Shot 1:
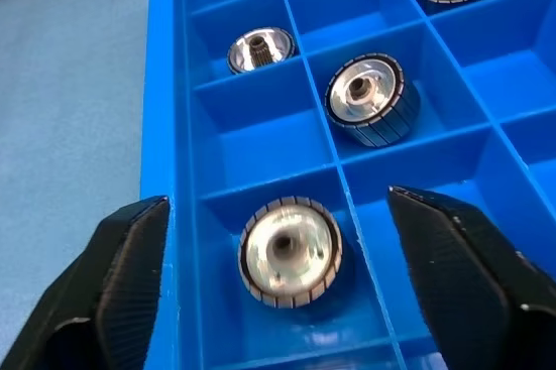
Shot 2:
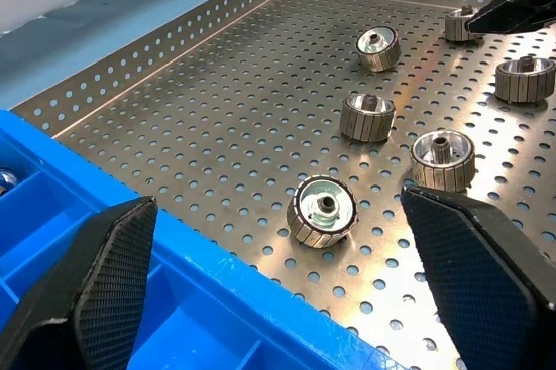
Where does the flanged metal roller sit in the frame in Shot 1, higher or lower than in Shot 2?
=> lower
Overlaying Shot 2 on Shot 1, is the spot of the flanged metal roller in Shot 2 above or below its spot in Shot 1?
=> above
